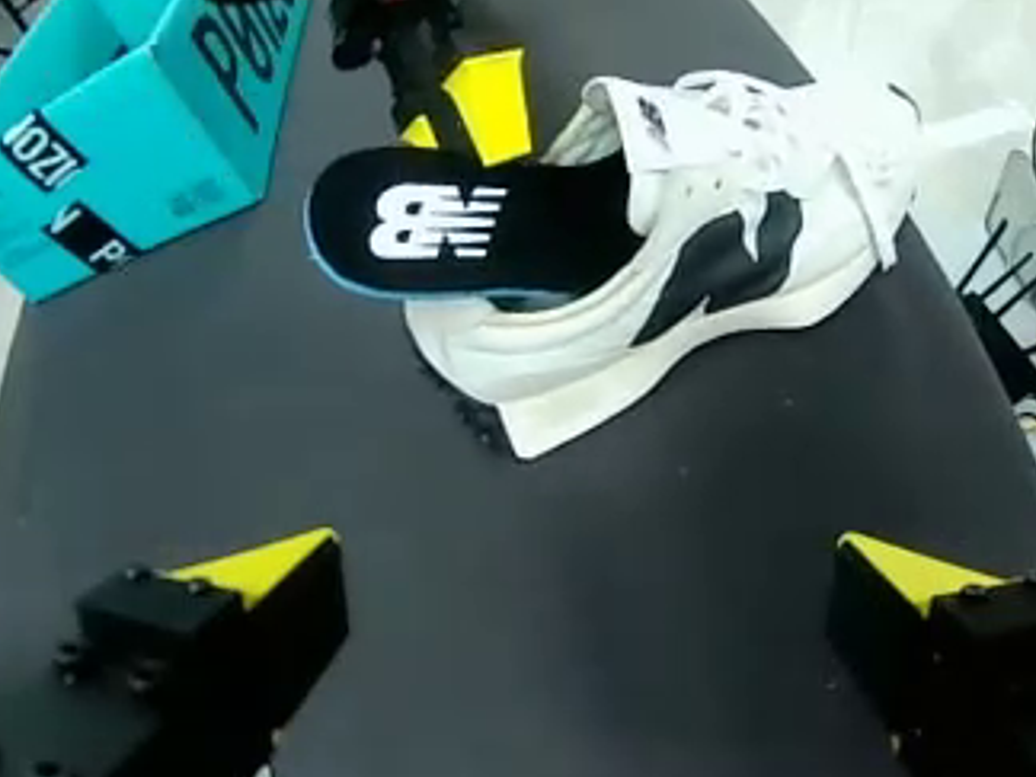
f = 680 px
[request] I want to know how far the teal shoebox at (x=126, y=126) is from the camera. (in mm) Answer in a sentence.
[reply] The z-distance from the camera to the teal shoebox at (x=126, y=126) is 371 millimetres.
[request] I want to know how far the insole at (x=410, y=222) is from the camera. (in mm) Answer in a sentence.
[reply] The z-distance from the camera to the insole at (x=410, y=222) is 230 millimetres.
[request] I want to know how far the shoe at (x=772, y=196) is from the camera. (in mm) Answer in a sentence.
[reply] The z-distance from the camera to the shoe at (x=772, y=196) is 281 millimetres.
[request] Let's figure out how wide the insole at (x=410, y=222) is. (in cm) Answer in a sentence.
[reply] The estimated width of the insole at (x=410, y=222) is 5 centimetres.
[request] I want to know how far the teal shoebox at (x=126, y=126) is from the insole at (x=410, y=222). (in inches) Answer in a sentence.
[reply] The insole at (x=410, y=222) lies at a distance from the teal shoebox at (x=126, y=126) of about 12 inches.
